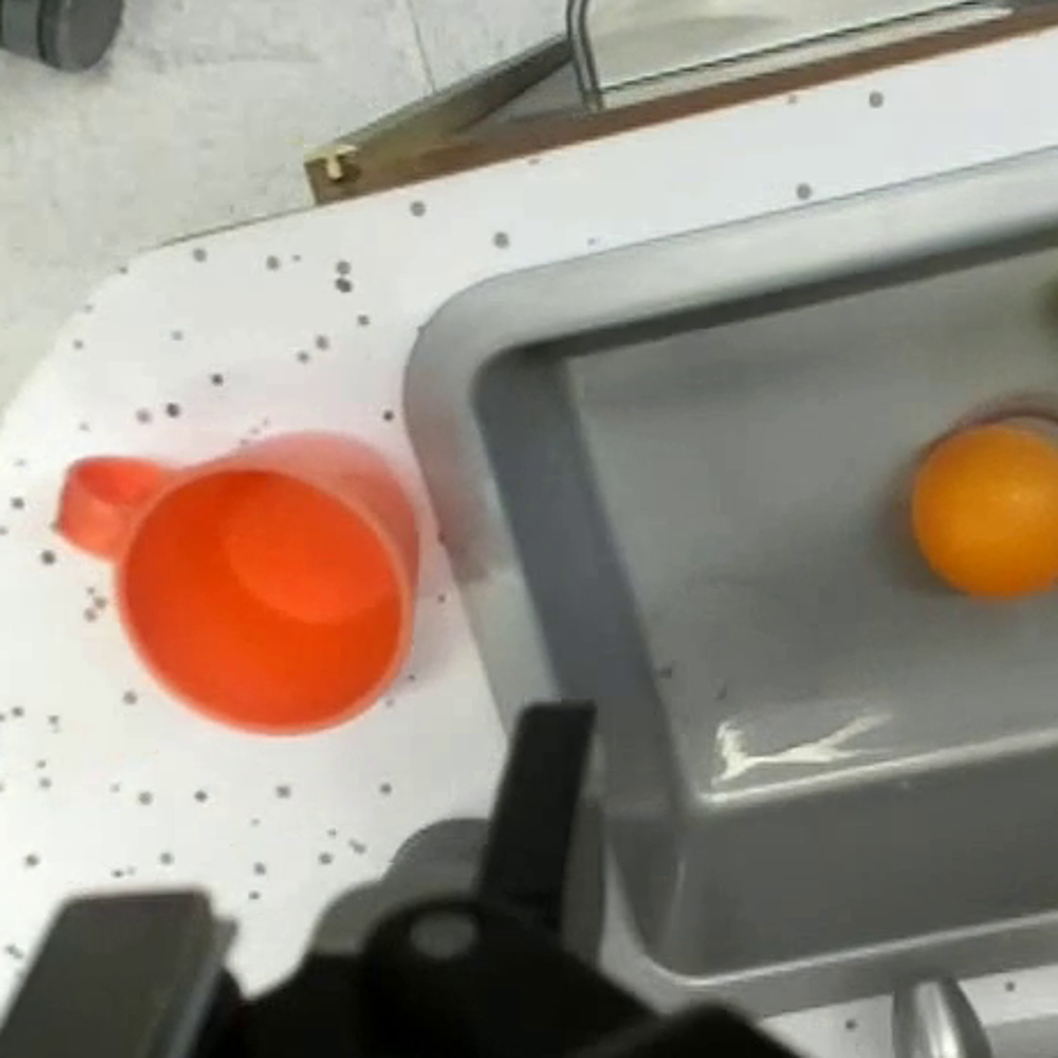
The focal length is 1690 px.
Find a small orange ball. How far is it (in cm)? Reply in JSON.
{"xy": [1001, 484], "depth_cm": 37.8}
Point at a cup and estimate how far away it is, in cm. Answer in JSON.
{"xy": [256, 541], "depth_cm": 35.9}
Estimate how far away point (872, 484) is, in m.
0.405
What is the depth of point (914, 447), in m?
0.400
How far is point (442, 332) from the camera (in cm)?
34.7
